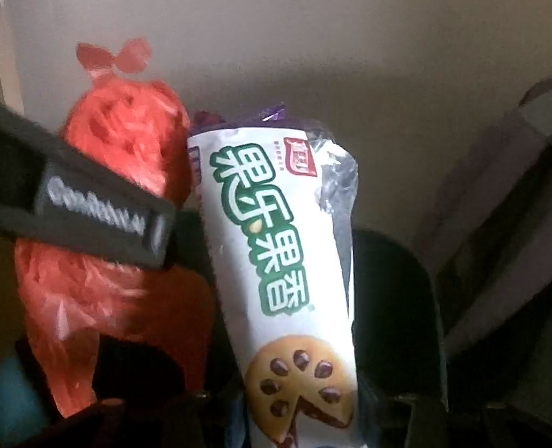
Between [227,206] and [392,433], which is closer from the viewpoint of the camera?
[392,433]

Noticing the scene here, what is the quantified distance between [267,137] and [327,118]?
0.33m

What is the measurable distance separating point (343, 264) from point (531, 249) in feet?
0.57

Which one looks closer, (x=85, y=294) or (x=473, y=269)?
(x=85, y=294)

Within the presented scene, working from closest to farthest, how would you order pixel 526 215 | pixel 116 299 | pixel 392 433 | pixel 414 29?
pixel 392 433 → pixel 116 299 → pixel 526 215 → pixel 414 29

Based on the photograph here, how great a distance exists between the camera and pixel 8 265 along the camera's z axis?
601mm

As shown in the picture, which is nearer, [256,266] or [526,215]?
[256,266]

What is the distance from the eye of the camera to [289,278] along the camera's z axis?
0.388ft

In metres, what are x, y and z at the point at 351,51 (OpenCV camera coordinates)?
(0.077, -0.189, 0.401)

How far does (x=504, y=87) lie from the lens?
0.36 metres

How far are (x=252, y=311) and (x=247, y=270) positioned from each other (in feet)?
0.04

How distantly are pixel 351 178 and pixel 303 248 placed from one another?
0.04 m

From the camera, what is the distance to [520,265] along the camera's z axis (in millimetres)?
229

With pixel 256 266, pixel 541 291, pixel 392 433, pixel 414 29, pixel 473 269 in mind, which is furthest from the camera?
pixel 414 29

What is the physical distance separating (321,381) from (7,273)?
0.72 m

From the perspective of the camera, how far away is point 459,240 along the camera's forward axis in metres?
0.30

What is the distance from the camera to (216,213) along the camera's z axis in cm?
12.7

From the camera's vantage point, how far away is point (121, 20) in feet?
1.46

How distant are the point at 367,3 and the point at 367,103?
0.12 meters

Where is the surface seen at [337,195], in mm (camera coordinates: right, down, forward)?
(21, -10, 137)

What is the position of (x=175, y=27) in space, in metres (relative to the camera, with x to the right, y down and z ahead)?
(-0.124, -0.243, 0.438)

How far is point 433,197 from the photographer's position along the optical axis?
0.46m

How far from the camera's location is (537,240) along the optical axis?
0.729ft
